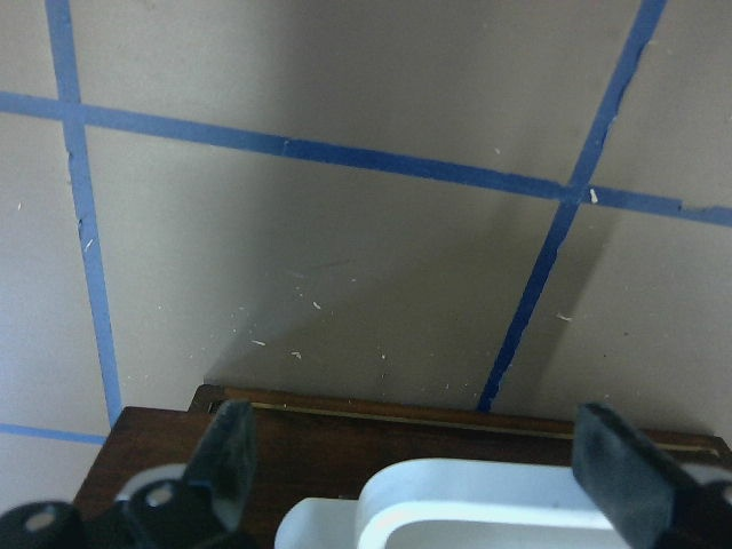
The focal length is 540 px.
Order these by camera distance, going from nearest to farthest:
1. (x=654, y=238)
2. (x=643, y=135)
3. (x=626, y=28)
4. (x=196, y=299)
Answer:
(x=626, y=28) → (x=643, y=135) → (x=654, y=238) → (x=196, y=299)

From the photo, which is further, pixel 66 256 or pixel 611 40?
pixel 66 256

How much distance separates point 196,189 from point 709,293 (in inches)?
11.02

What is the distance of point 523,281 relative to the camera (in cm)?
29.2

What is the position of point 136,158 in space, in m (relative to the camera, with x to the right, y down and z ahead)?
(-0.115, -0.055, 0.257)

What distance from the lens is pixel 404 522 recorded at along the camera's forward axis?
17.7cm

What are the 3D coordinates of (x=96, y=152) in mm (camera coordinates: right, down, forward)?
(-134, -58, 256)

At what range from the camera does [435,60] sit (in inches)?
9.03

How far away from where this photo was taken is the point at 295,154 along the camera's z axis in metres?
0.25

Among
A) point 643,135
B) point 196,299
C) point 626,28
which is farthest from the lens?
point 196,299

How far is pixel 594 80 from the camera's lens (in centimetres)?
23.3

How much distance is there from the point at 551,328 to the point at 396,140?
0.15 m

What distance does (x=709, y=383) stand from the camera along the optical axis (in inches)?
13.06

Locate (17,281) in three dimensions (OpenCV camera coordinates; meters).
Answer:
(-0.201, 0.005, 0.299)

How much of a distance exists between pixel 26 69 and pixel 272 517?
23.8 cm

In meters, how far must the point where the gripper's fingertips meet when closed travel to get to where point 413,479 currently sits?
0.04

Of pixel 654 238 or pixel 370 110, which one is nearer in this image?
pixel 370 110

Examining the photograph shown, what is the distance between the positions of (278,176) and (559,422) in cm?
23.8

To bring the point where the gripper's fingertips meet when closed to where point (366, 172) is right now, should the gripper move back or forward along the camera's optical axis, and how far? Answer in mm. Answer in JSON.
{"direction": "forward", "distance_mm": 99}

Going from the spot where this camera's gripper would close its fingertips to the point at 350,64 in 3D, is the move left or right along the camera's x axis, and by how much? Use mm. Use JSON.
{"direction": "left", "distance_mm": 22}

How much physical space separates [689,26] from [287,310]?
23.5 cm

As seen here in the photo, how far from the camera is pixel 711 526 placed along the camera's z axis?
8.6 cm

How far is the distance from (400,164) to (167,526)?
0.649 ft

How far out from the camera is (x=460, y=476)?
0.584 ft

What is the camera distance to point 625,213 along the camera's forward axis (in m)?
0.27

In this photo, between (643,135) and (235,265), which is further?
(235,265)

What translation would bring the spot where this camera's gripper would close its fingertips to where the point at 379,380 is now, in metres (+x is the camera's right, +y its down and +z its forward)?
(-0.009, 0.029, 0.176)
